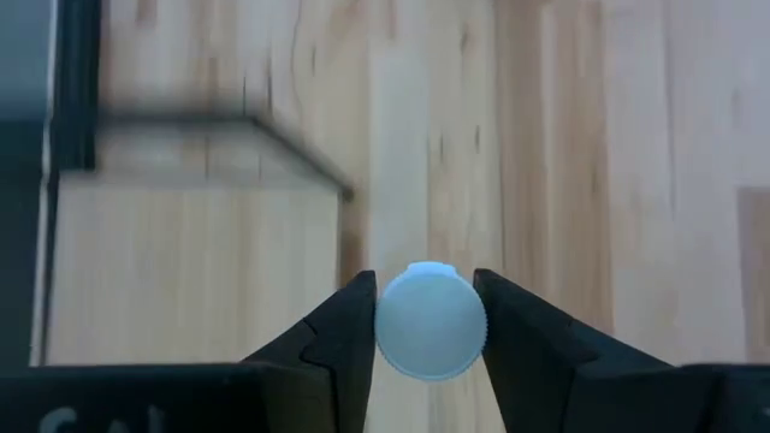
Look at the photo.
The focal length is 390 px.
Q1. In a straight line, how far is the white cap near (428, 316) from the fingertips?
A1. The white cap near (428, 316) is 19 mm away.

